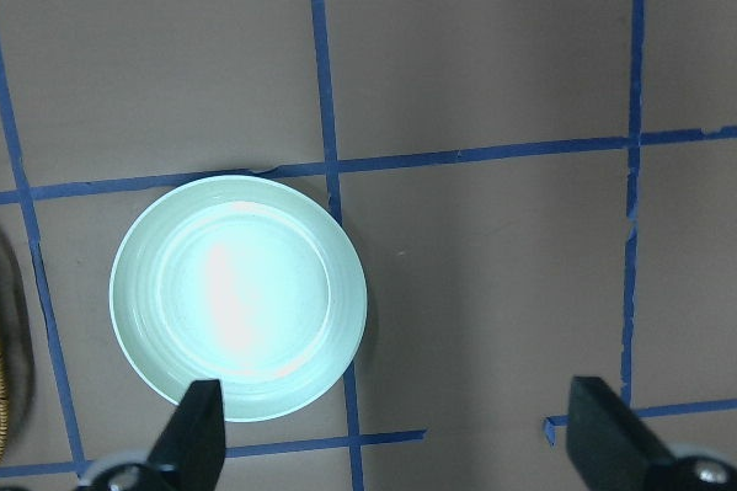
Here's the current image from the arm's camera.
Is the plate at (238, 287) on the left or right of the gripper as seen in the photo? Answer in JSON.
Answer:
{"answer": "left"}
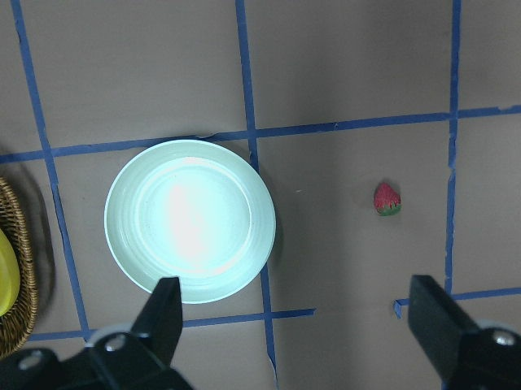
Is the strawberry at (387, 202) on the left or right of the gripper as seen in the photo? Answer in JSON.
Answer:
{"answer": "right"}
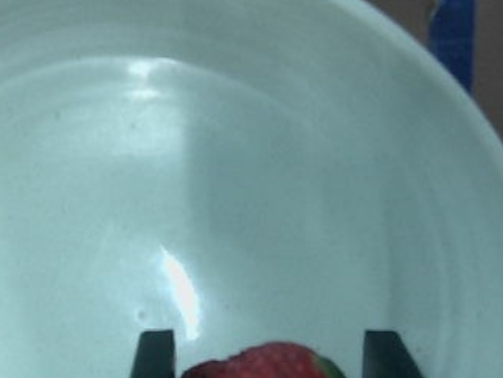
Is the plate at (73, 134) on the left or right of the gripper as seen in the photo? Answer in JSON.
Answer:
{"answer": "left"}
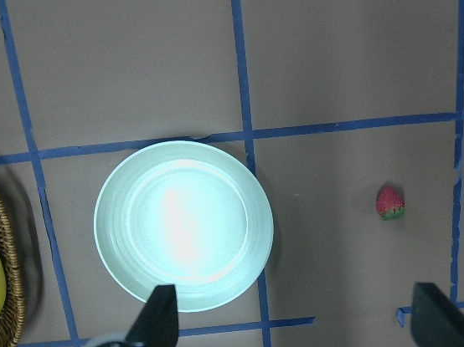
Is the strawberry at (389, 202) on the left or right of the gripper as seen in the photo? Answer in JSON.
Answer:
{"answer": "right"}
